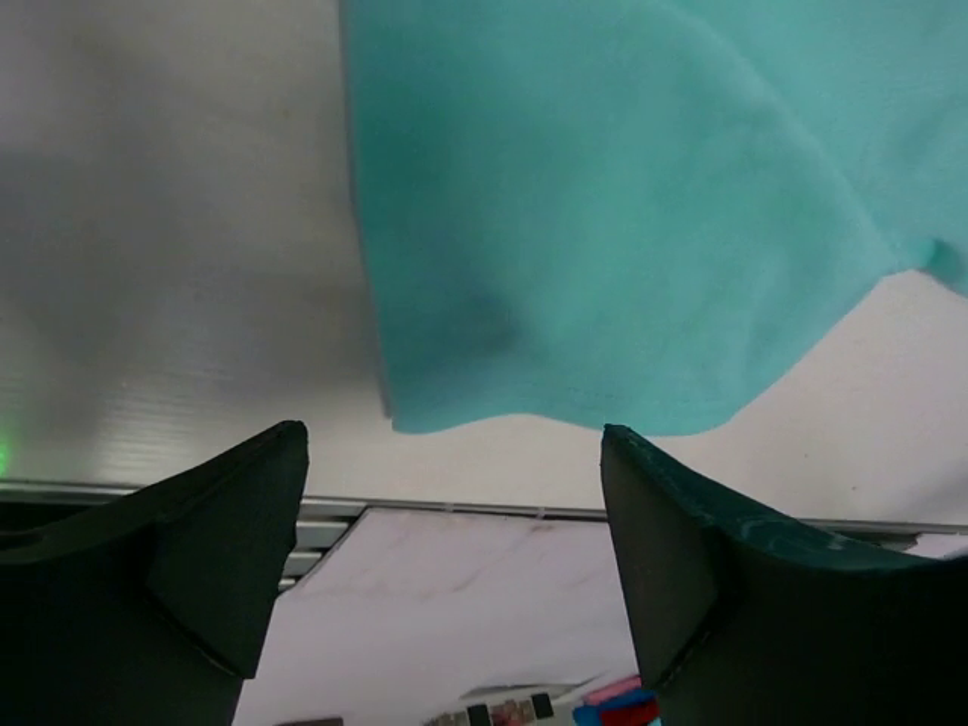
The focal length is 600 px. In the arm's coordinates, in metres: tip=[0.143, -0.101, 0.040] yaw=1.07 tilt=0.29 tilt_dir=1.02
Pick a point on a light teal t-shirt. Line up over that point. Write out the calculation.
Light teal t-shirt: at (626, 203)
Where the gripper would land: (424, 350)
Gap right in the image ≈ 0.052 m
Gap up in the image ≈ 0.041 m
Image right, in the arm's axes = (cos(yaw), sin(yaw)) = (cos(1.07), sin(1.07)) = (0.480, 0.877)
Image up, in the arm's axes = (-sin(yaw), cos(yaw)) = (-0.877, 0.480)
Move = gap right × image right + gap up × image up = 0.052 × (0.480, 0.877) + 0.041 × (-0.877, 0.480) = (-0.011, 0.065) m
Goal = tip + move = (0.143, -0.101) + (-0.011, 0.065) = (0.132, -0.036) m
Distance to move = √((-0.011)² + 0.065²) = 0.066 m
Lined up before moving (within 0.02 m)? 0.066 ≥ 0.02, so no
